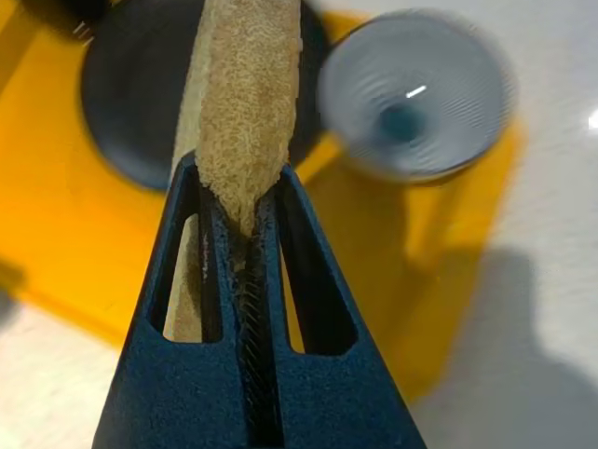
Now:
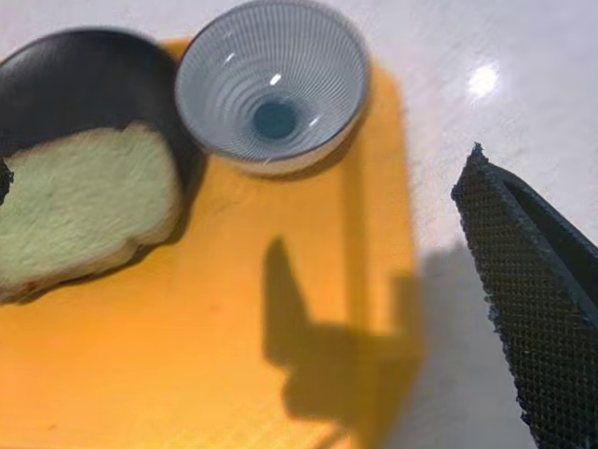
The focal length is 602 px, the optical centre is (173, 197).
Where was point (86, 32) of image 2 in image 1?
out of view
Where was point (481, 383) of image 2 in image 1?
[475, 417]
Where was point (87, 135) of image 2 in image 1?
hidden
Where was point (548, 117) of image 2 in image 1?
out of view
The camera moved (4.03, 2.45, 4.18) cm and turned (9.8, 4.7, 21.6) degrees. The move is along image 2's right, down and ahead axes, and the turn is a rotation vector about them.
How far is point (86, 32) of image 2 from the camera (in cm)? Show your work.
Same point in image 1: out of view, so can't triangulate
Depth by eye ≈ 45.3 cm
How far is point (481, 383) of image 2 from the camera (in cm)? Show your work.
Same point in image 1: (475, 417)
Lens distortion: small
With the camera's turn undone = (475, 417) rotated by (-9.8, -4.7, -21.6) degrees = (512, 403)
Disparity in x = 512 − 481 = 31 px
Pixels from centre = 512 − 173 = 339 px
Depth = (focal length × move right − pixels from centre × move ahead) / disparity = (602 × 4.03 − 339 × 4.18) / 31 = (2426.06 − 1417.02) / 31 = 1009.04 / 31 = 32.5 cm
